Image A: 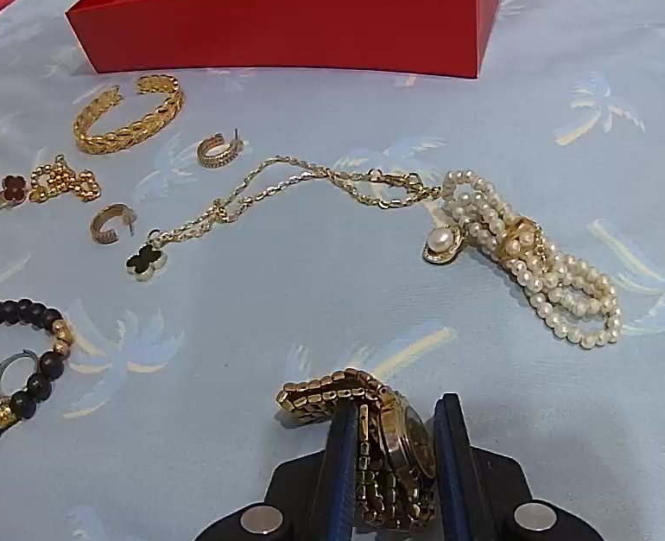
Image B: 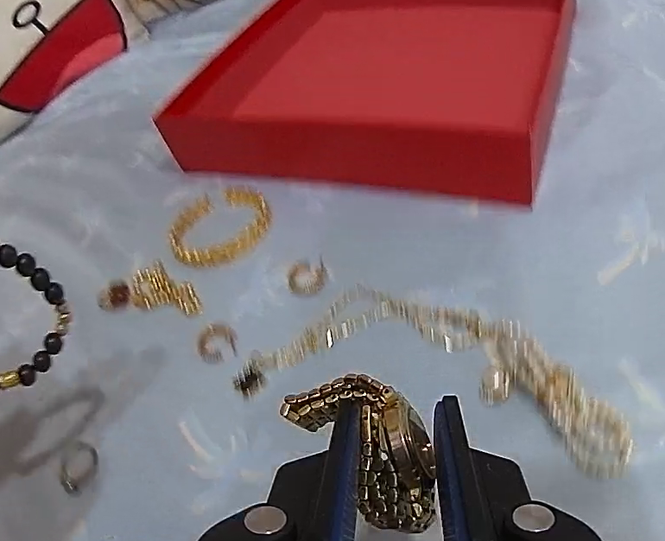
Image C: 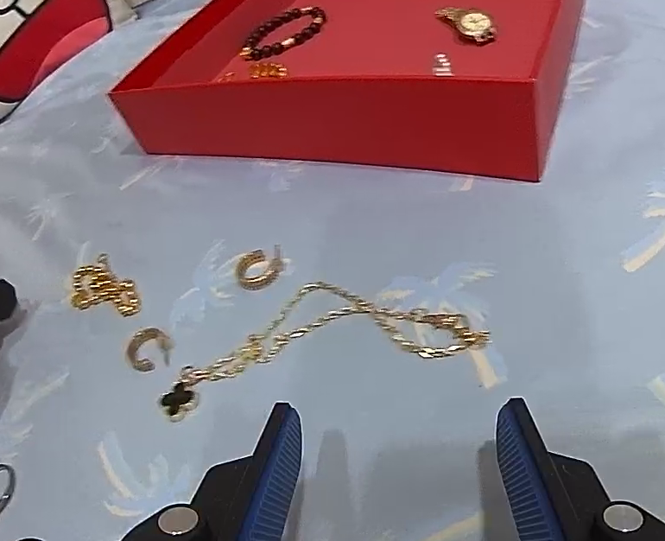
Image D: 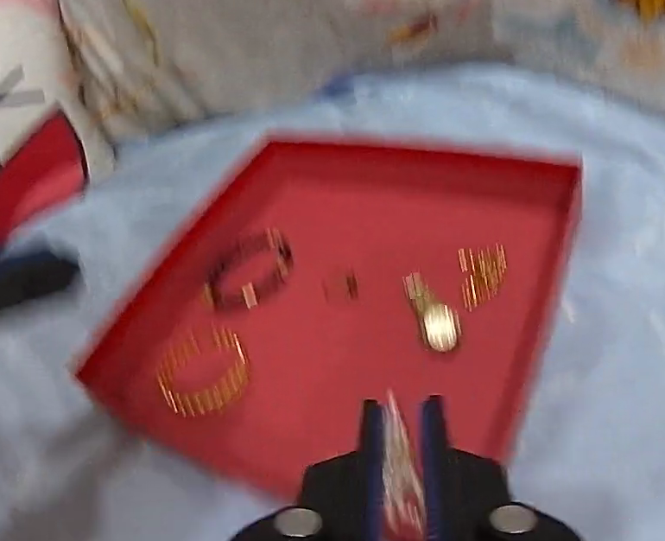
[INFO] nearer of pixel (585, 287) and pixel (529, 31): Pixel (585, 287).
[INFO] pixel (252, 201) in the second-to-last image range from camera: 245 mm.
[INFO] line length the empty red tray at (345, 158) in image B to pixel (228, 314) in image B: 104 mm.
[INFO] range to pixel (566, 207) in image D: 326 mm.
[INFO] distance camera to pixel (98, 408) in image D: 325 mm.
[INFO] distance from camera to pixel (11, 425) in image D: 327 mm.
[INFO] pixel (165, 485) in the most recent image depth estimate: 271 mm.
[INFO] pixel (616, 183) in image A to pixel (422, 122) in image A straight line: 80 mm.
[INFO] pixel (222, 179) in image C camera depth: 268 mm.
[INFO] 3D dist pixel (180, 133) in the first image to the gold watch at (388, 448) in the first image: 180 mm.
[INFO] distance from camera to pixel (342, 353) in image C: 171 mm.
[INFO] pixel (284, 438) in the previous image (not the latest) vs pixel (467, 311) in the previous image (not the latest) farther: Pixel (467, 311) in the previous image (not the latest).
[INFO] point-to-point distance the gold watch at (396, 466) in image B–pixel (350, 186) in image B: 215 mm.
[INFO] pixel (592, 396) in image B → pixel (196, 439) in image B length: 158 mm.
